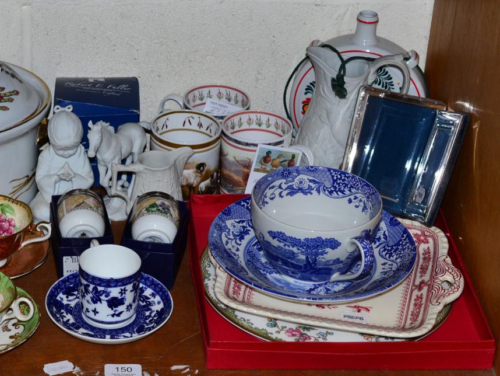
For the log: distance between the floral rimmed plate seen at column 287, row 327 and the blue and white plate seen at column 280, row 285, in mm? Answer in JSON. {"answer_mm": 44}
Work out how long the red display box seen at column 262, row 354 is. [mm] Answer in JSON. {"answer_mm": 300}
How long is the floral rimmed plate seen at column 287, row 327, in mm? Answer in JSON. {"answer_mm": 230}
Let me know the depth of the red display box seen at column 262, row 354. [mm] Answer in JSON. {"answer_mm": 1158}
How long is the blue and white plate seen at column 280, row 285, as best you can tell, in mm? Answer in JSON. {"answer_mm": 211}
